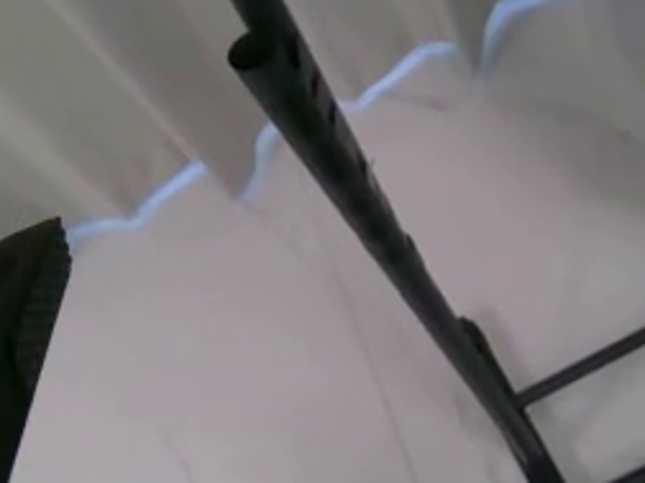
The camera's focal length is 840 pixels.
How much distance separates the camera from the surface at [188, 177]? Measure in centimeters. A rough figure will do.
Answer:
138 centimeters.
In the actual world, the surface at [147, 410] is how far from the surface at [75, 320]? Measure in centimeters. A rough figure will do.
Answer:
22 centimeters.
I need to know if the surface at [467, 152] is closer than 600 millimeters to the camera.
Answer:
No.
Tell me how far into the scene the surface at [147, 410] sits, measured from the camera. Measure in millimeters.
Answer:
1206 millimeters.
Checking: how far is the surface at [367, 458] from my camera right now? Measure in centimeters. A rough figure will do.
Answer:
105 centimeters.
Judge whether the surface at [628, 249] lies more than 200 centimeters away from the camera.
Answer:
No.
